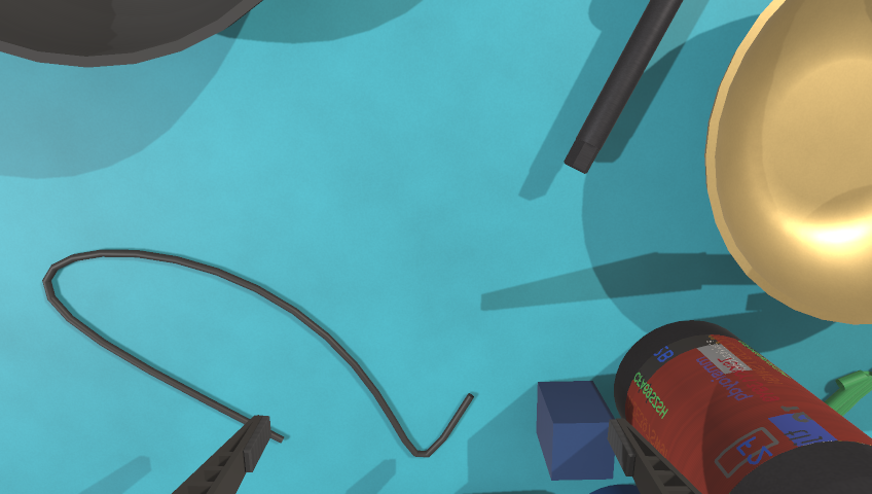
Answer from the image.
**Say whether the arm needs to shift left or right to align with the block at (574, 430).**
right

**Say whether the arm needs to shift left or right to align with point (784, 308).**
right

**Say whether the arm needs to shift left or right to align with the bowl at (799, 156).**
right

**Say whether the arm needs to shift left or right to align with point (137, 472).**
left

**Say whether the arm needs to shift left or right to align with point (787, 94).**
right

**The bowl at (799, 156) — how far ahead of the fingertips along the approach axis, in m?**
0.071 m

